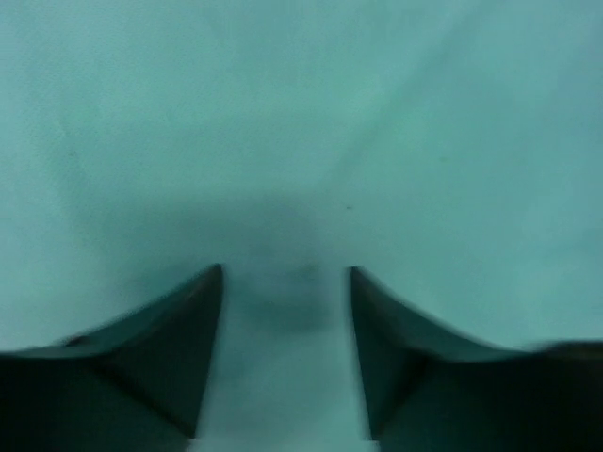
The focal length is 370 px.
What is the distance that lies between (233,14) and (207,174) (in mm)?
75

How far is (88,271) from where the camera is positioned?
0.511ft

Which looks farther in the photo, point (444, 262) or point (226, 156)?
point (444, 262)

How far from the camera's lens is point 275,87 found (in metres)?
0.177

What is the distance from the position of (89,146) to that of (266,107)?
79 millimetres

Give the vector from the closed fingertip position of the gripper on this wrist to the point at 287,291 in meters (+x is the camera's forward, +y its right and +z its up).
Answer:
(0.034, -0.001, -0.013)

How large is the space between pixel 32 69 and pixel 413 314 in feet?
0.553

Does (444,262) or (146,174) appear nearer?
(146,174)

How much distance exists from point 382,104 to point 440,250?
3.46 inches

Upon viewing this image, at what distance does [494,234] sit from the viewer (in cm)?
22.5

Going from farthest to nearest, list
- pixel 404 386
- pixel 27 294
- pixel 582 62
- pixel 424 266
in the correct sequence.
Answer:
1. pixel 582 62
2. pixel 424 266
3. pixel 27 294
4. pixel 404 386

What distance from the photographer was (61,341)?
154 mm

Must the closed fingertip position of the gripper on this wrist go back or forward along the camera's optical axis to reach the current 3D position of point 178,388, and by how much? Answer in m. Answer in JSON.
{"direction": "back", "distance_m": 0.058}

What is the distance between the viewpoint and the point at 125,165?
158mm

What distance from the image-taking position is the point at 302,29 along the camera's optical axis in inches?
7.08

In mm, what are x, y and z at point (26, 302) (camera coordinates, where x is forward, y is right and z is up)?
(149, -111, -30)

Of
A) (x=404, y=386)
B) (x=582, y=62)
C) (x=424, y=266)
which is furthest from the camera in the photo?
(x=582, y=62)

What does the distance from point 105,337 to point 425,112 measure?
190 millimetres

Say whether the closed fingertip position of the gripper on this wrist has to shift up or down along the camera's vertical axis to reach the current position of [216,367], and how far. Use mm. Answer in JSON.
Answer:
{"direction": "down", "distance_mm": 48}

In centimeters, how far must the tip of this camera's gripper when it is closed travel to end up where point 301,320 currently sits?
4.7

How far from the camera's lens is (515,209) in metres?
0.230

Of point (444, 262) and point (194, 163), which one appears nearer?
point (194, 163)

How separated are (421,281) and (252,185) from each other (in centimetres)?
10.9

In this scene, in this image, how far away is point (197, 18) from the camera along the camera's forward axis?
164 mm

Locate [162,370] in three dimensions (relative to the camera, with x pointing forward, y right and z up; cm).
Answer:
(8.2, -3.0, -3.1)

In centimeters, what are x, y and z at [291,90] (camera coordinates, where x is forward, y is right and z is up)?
(17.9, -0.4, 6.8)

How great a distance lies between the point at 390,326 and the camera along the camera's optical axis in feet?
0.280
